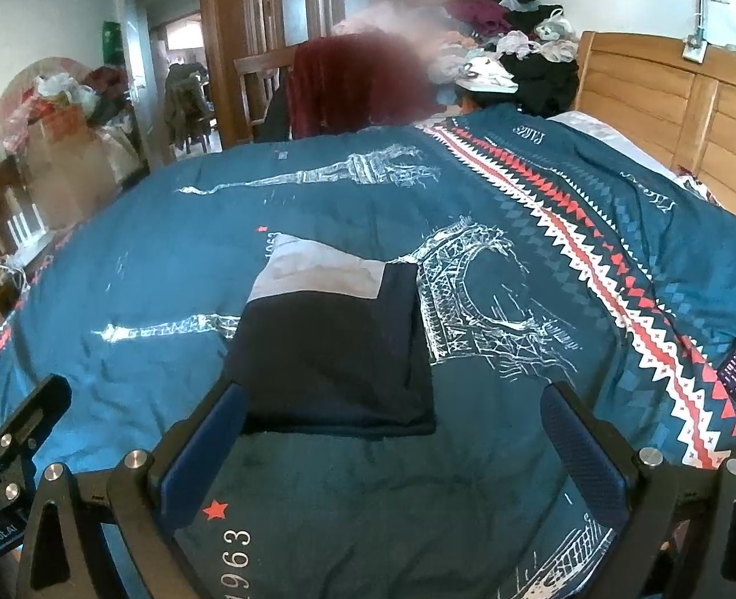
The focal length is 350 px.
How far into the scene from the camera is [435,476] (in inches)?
12.40

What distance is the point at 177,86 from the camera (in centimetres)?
280.5

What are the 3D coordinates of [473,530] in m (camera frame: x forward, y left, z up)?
(0.264, -0.092, -0.216)

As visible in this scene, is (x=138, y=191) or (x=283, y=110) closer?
(x=138, y=191)

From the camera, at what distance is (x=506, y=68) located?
118.8cm

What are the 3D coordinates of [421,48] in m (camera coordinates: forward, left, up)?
(1.341, -0.231, 1.189)

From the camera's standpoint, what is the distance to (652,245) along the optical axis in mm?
470

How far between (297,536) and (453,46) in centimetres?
183.4

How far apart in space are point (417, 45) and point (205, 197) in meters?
1.23

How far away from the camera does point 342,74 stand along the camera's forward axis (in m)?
1.32

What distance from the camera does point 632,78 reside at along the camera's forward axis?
787mm

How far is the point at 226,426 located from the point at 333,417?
274 mm

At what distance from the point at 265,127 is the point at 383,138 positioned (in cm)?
73.2

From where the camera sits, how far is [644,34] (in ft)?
2.20

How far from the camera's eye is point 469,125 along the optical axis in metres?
1.17

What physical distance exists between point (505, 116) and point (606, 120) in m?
0.41

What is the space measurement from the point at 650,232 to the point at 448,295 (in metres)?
0.41

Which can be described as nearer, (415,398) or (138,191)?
(415,398)

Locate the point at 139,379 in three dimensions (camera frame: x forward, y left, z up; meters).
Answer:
(0.421, 0.332, -0.118)

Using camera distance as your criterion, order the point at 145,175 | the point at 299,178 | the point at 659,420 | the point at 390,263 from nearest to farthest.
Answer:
the point at 659,420 → the point at 390,263 → the point at 299,178 → the point at 145,175

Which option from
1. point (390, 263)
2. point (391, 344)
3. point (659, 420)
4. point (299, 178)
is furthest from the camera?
point (299, 178)

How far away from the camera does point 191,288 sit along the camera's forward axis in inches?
22.63

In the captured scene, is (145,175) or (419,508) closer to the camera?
(419,508)
